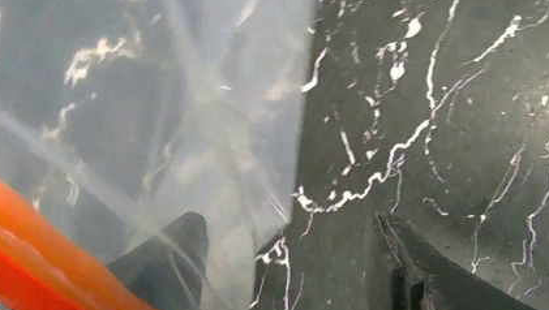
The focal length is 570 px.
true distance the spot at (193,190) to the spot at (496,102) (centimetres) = 16.9
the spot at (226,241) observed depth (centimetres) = 31.2
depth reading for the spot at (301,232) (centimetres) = 29.3
